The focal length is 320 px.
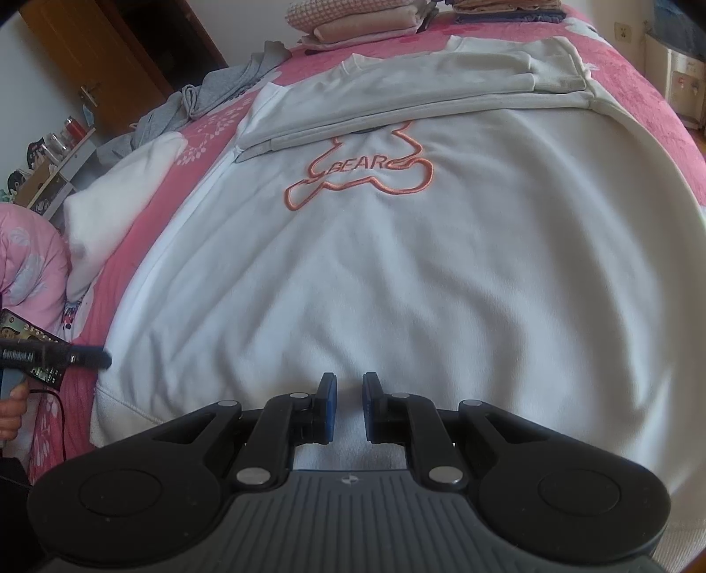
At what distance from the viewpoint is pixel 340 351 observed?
0.182 metres

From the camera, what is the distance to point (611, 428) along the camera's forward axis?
0.338ft

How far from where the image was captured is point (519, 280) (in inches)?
6.39

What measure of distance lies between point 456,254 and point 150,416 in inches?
9.93

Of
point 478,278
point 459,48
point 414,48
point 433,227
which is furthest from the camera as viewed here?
point 414,48

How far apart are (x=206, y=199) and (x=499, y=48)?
43.0 cm

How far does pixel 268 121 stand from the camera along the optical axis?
1.260 feet

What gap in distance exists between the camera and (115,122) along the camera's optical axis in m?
1.530

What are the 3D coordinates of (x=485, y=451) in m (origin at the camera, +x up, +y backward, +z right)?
(-0.034, -0.065, 0.030)

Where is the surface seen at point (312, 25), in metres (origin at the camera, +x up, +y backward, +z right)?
(0.607, -0.531, -0.084)

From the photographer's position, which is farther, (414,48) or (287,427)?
(414,48)

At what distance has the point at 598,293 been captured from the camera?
0.135 meters

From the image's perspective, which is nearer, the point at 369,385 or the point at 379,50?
the point at 369,385

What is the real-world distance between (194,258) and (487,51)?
1.424 ft

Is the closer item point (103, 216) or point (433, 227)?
point (433, 227)

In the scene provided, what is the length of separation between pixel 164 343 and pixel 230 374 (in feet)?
0.302

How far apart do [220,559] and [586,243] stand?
0.202 meters

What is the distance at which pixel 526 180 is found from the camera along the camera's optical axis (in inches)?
7.58

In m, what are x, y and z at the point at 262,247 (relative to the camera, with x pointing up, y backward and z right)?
(0.043, -0.256, -0.070)

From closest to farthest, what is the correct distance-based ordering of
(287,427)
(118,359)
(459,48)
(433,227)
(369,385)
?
(287,427), (369,385), (433,227), (118,359), (459,48)

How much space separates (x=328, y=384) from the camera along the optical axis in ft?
0.403

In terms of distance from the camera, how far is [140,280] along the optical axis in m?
0.294

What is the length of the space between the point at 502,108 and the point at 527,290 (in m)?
0.195
